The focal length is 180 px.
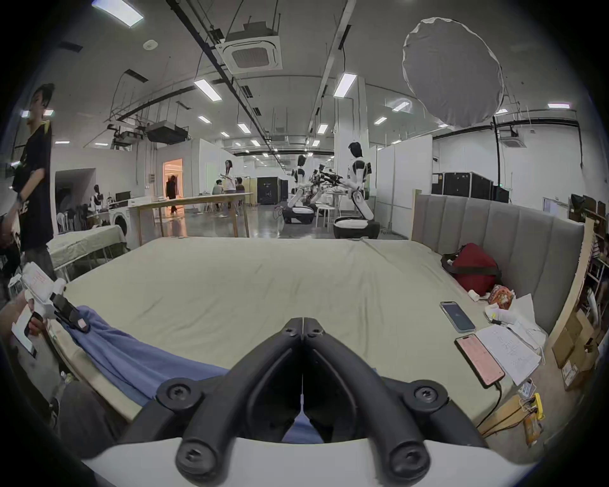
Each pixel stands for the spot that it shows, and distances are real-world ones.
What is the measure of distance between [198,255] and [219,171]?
7.90 metres

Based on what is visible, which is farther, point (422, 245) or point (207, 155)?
point (207, 155)

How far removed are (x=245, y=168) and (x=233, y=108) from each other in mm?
2922

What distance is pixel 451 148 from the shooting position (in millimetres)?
5122

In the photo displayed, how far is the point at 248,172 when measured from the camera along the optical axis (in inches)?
296.69

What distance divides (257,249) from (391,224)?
311.8cm

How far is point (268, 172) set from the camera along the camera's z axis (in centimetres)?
767.2

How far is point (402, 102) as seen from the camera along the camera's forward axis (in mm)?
5144

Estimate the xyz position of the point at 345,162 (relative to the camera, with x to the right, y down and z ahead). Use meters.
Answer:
(1.382, -2.755, 5.595)

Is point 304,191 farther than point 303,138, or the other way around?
point 303,138

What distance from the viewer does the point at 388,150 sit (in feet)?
10.38

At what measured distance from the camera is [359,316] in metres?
0.44

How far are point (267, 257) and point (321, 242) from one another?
0.42 m

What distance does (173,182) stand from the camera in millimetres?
5993

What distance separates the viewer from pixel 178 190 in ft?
20.57

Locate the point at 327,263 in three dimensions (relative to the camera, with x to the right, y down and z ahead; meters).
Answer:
(0.103, 0.088, 0.791)

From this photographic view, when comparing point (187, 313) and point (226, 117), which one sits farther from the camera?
point (226, 117)

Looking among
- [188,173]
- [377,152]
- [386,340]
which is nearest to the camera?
[386,340]

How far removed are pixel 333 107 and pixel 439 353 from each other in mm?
7872

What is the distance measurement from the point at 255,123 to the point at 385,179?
19.375ft

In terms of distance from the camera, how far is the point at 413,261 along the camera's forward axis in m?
0.79

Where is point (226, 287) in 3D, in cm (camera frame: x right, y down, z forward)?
(-26.4, 14.9, 56.2)

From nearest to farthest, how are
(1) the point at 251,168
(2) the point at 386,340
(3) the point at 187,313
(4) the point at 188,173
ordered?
(2) the point at 386,340 → (3) the point at 187,313 → (4) the point at 188,173 → (1) the point at 251,168
